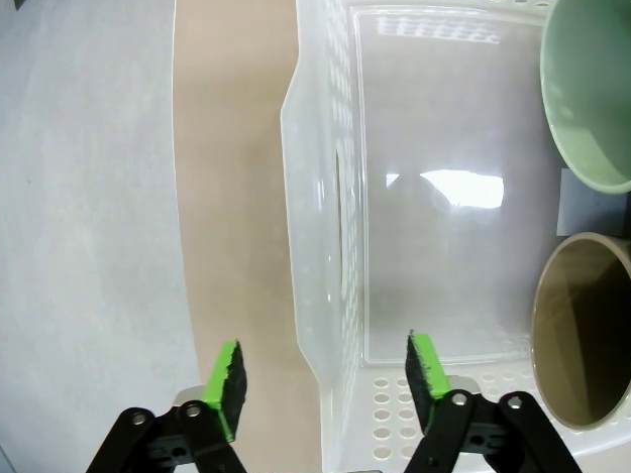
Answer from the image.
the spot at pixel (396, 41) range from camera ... 14.9 centimeters
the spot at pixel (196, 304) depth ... 19.9 centimeters
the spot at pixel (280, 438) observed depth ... 21.9 centimeters
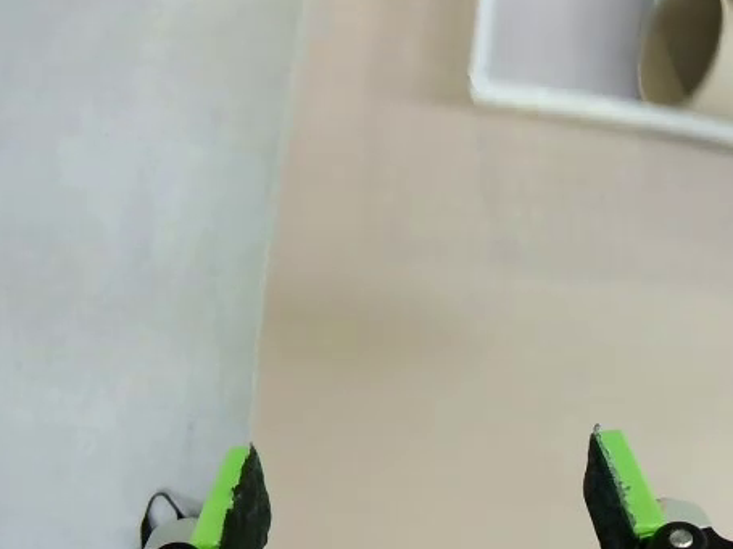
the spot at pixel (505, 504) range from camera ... 33.9 centimeters
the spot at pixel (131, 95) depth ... 97.1 centimeters
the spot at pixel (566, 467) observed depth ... 33.4 centimeters
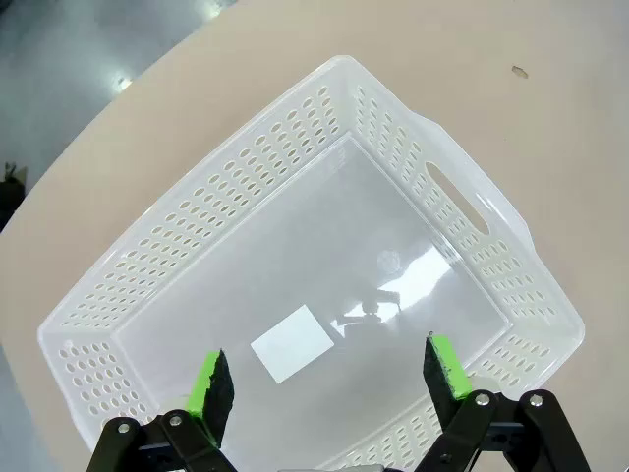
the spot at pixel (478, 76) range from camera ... 24.4 centimeters
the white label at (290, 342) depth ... 24.2 centimeters
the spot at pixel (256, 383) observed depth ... 24.2 centimeters
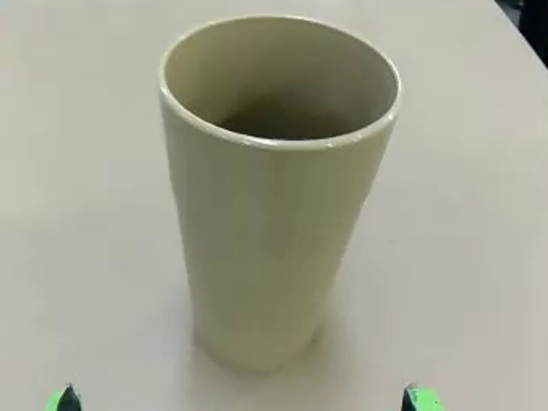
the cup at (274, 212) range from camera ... 18.9 centimeters
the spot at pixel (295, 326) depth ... 25.7 centimeters
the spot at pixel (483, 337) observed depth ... 31.1 centimeters
